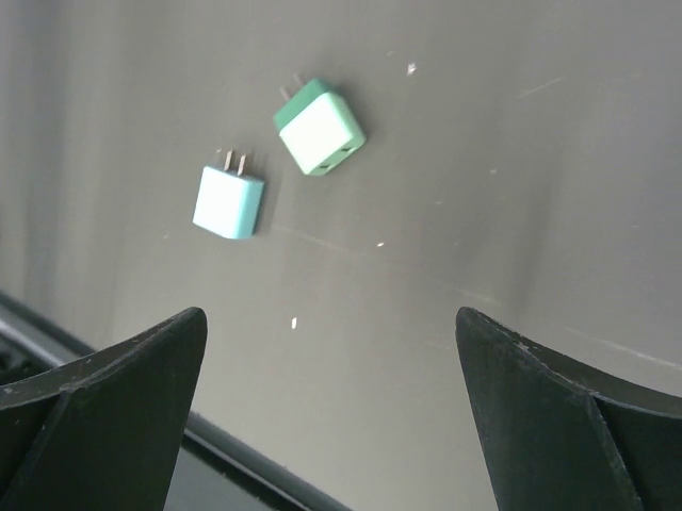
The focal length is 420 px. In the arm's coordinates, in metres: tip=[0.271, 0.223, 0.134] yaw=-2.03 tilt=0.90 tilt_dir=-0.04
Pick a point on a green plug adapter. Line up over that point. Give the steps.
Green plug adapter: pixel (321, 129)
Going straight down, the gripper lands at: (423, 279)
Gap right in the picture ≈ -0.057 m
Gap up in the picture ≈ 0.090 m
Picture right, in the arm's axes = (cos(yaw), sin(yaw)) = (cos(-2.03), sin(-2.03)) = (-0.443, -0.896)
Picture up, in the arm's axes = (-sin(yaw), cos(yaw)) = (0.896, -0.443)
Move = gap right × picture right + gap up × picture up = -0.057 × (-0.443, -0.896) + 0.090 × (0.896, -0.443) = (0.106, 0.011) m
Goal = tip + move = (0.271, 0.223) + (0.106, 0.011) = (0.377, 0.234) m
Length of the move = √(0.106² + 0.011²) = 0.107 m
Already lined up (within 0.02 m)? 0.107 ≥ 0.02, so no
